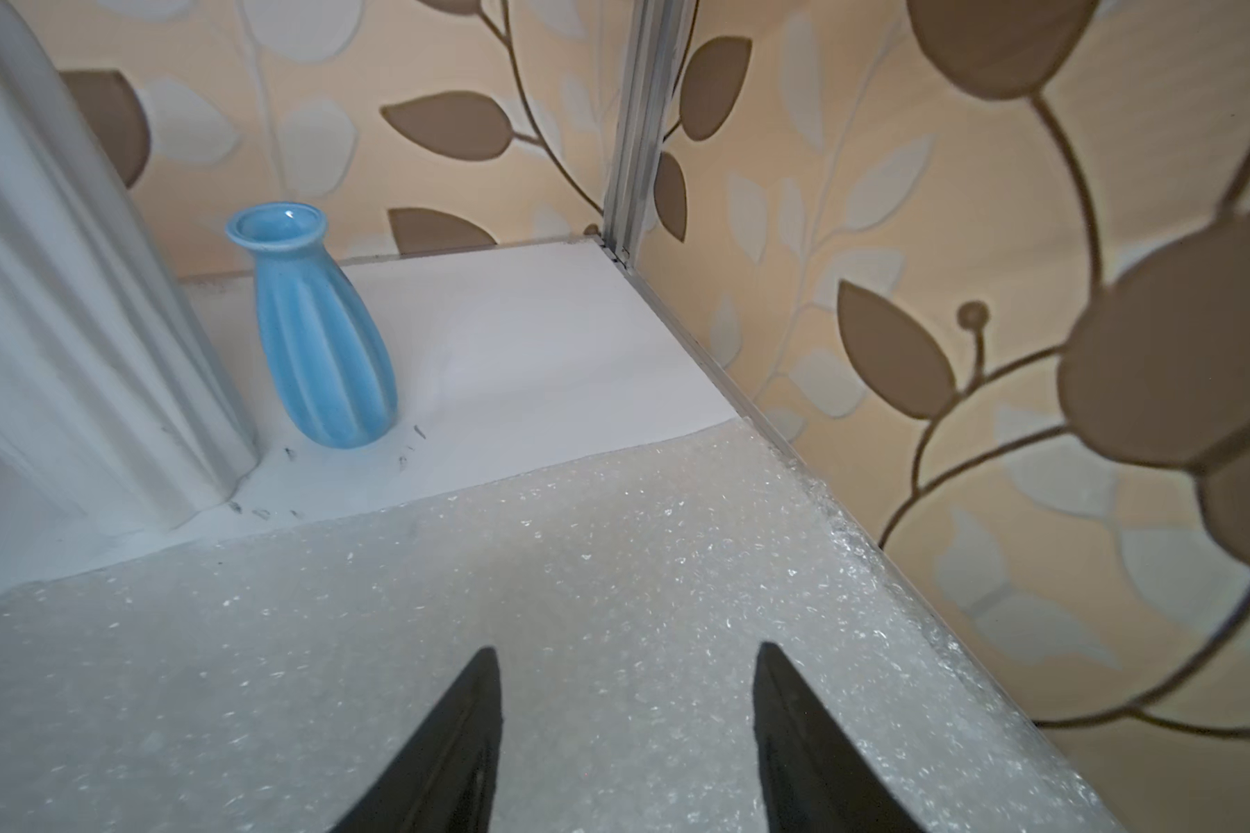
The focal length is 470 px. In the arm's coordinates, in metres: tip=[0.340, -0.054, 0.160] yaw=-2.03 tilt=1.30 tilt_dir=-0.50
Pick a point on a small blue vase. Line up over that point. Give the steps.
Small blue vase: pixel (319, 337)
Spot straight below the gripper: (568, 821)
Offset right in the image ≈ -0.153 m
Offset up in the image ≈ 0.167 m
Image right, in the arm's axes = (cos(yaw), sin(yaw)) = (cos(-2.03), sin(-2.03)) = (-0.443, -0.896)
Image up, in the arm's axes = (-sin(yaw), cos(yaw)) = (0.896, -0.443)
Move = offset right × image right + offset up × image up = -0.153 × (-0.443, -0.896) + 0.167 × (0.896, -0.443) = (0.217, 0.063) m
New position = tip + move = (0.340, -0.054) + (0.217, 0.063) = (0.557, 0.009) m
Length of the move = √(0.217² + 0.063²) = 0.226 m
Lined up already (within 0.02 m)? 0.226 ≥ 0.02, so no
